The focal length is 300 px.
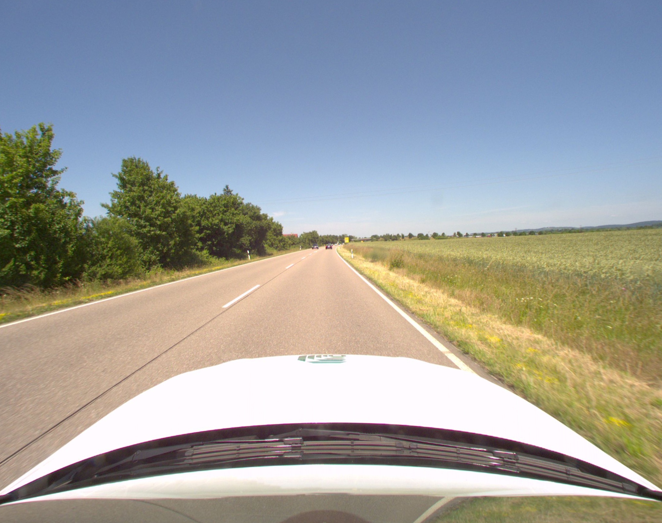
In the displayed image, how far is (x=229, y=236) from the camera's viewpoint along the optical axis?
29549mm

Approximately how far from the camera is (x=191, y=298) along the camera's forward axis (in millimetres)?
8619

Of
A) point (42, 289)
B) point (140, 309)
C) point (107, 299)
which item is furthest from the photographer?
point (42, 289)

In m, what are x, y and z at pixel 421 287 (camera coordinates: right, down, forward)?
(3.28, 0.93, 11.06)

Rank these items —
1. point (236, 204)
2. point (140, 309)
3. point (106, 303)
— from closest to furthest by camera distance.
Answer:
point (140, 309), point (106, 303), point (236, 204)

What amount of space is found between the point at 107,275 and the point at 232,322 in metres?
11.5

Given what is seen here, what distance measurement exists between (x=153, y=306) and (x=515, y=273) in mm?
12545

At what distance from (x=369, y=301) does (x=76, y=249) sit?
42.0 feet

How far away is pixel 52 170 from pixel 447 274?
705 inches

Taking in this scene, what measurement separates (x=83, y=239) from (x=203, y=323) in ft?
38.5

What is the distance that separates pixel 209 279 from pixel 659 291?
15.0 meters

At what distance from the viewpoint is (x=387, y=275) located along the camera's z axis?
14246mm

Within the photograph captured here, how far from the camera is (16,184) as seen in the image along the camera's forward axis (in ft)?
32.6

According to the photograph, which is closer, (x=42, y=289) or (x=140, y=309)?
(x=140, y=309)

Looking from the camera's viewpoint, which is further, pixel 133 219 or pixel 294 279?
pixel 133 219

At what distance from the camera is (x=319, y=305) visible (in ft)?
24.7

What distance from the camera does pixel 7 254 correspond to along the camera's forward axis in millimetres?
9805

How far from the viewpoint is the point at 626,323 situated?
5.86 meters

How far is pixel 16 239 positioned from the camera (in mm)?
10069

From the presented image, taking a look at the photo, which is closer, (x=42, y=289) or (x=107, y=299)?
(x=107, y=299)

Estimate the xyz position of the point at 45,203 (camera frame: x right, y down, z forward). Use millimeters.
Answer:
(-11574, -2293, 11361)

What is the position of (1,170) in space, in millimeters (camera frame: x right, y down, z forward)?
(-11725, -3193, 9832)

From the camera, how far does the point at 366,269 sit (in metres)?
17.1
